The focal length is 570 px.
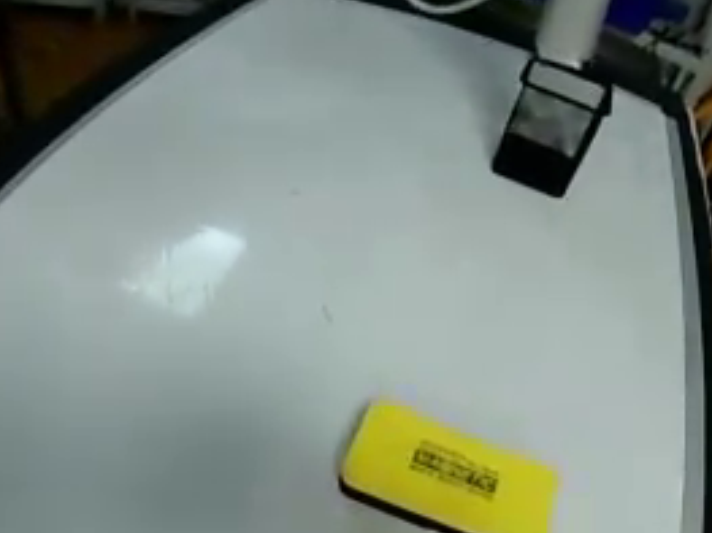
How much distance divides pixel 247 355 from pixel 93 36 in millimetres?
2624

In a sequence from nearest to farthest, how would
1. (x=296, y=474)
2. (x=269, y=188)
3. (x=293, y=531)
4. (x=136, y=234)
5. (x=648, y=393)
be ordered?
(x=293, y=531) < (x=296, y=474) < (x=648, y=393) < (x=136, y=234) < (x=269, y=188)

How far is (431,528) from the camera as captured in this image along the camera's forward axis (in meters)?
0.275

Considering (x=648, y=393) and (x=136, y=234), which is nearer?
(x=648, y=393)

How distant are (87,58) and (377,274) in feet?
7.754

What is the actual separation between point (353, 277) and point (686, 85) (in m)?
1.952

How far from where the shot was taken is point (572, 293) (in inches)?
16.09

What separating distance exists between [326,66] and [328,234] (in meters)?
0.274

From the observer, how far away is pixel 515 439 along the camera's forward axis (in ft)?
1.043

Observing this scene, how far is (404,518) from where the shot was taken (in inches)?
10.94

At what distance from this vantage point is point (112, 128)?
49.3 cm

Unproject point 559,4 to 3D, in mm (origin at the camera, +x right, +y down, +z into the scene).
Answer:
(147, -211, 392)

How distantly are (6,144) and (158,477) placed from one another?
381mm

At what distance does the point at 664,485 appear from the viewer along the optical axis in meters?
0.302

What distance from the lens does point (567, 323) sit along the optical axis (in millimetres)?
387

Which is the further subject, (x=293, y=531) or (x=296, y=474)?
(x=296, y=474)

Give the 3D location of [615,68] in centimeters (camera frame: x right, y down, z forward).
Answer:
(36.3, -30.5, 74.2)

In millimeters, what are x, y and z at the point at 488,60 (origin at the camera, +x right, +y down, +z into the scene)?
(158, -266, 681)

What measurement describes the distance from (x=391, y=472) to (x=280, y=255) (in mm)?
183

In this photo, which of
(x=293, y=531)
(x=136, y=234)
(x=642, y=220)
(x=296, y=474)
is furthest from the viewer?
(x=642, y=220)

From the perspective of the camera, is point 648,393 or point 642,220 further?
point 642,220

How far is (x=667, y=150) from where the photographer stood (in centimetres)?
60.2

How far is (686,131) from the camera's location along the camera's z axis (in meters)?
0.657
